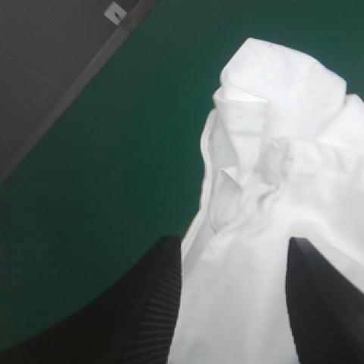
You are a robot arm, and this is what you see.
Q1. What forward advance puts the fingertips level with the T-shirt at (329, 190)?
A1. 122mm forward.

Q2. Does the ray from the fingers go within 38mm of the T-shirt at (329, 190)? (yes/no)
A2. No

